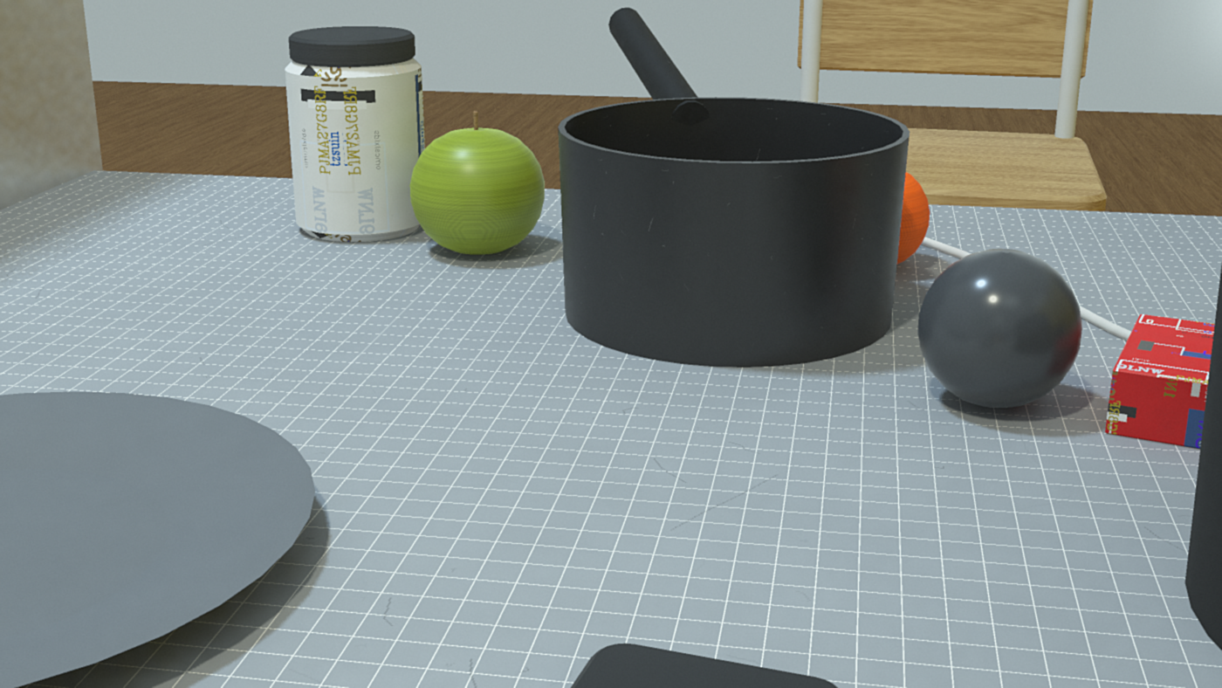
From the camera's point of view, which is nearer: the jar or the pot near (727, 223)? The pot is the nearer one.
What gripper opening do I need for the ball? No need to be exact. Just about 65 mm.
need distance the pot near (727, 223) to the jar near (354, 131)
No need to be exact. I'd say 291 mm.
